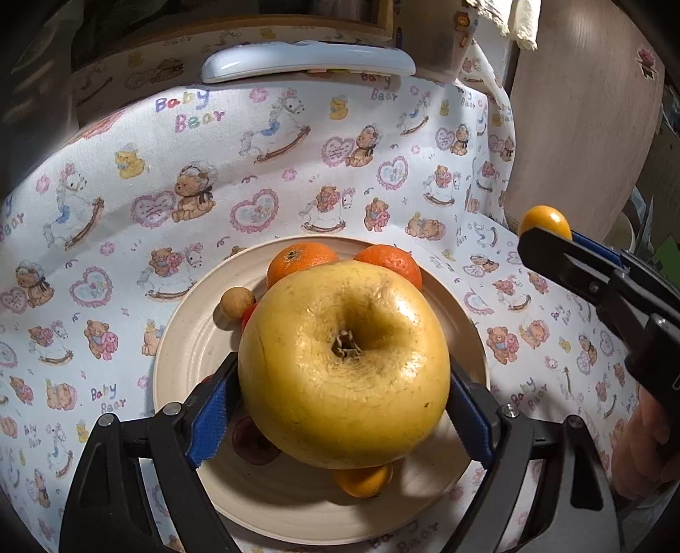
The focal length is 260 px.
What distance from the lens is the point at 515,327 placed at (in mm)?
192

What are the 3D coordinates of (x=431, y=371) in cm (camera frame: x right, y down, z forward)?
(2.9, 2.7, 7.4)

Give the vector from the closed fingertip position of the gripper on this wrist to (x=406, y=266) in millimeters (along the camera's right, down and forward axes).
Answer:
(41, -46, 25)

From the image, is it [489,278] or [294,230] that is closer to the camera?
[294,230]

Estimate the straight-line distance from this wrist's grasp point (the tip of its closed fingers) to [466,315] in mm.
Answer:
87

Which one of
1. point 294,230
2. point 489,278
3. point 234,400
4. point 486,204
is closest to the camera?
point 234,400

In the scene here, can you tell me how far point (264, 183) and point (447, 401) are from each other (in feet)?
0.53

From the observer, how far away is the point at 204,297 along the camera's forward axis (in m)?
0.16

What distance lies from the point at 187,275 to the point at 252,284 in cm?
4.9

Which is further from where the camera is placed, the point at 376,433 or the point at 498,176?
the point at 498,176

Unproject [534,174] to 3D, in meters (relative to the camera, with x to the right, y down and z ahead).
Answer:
(0.257, -0.144, 0.248)

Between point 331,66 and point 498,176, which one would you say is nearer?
point 331,66

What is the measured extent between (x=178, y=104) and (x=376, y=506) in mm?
224

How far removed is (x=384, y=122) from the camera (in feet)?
0.58

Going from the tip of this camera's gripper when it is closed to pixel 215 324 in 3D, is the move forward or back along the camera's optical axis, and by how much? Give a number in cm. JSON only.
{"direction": "forward", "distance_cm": 3.1}

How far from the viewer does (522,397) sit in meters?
0.14

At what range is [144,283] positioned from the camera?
5.63 inches

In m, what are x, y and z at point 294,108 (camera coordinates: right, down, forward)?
(-0.026, -0.105, 0.130)

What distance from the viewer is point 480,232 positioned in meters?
0.31

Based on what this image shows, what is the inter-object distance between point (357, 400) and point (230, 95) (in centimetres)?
15.0

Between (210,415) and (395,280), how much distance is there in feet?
0.26

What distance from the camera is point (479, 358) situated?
0.14 m

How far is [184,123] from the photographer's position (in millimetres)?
98

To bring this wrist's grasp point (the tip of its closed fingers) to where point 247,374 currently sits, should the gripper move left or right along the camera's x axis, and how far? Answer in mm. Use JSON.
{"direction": "left", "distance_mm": 29}

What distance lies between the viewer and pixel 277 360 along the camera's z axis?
0.07 meters

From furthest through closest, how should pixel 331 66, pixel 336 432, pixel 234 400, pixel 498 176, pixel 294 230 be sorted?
1. pixel 498 176
2. pixel 294 230
3. pixel 331 66
4. pixel 234 400
5. pixel 336 432

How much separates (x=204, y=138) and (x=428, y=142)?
20.2cm
